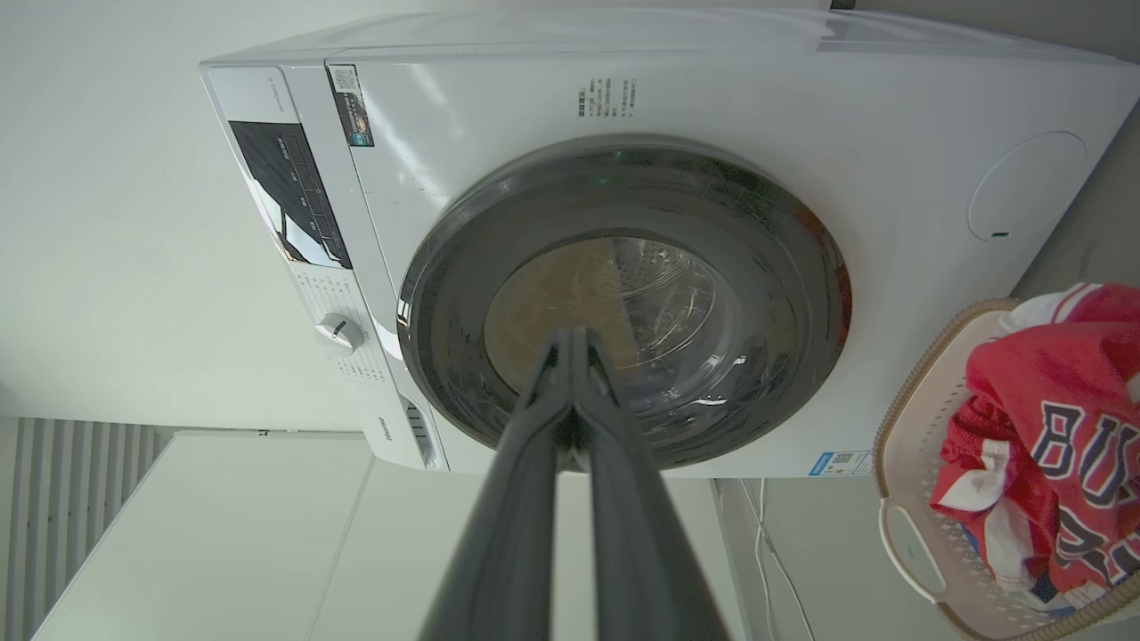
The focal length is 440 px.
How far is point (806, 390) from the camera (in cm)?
51.5
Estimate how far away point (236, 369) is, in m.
1.45
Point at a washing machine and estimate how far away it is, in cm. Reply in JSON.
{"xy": [737, 185], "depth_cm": 35.5}
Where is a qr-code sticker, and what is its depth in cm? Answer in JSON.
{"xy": [346, 85], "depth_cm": 35.2}
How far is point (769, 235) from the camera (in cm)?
38.7
